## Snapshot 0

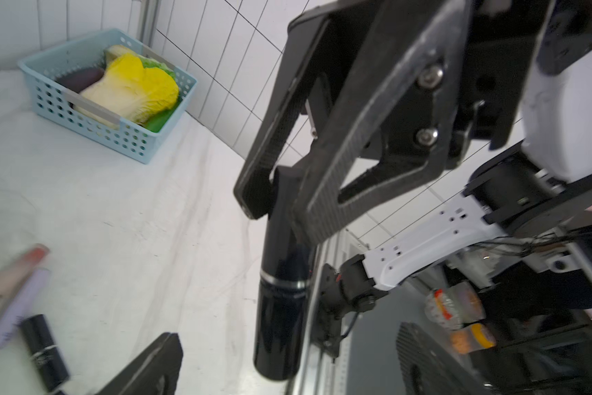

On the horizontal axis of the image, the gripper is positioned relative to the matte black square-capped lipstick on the right.
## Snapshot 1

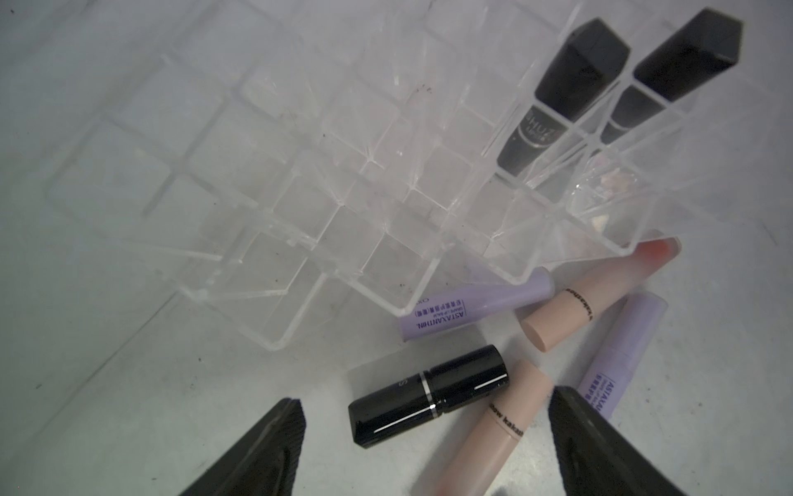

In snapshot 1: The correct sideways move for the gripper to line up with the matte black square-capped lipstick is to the right.
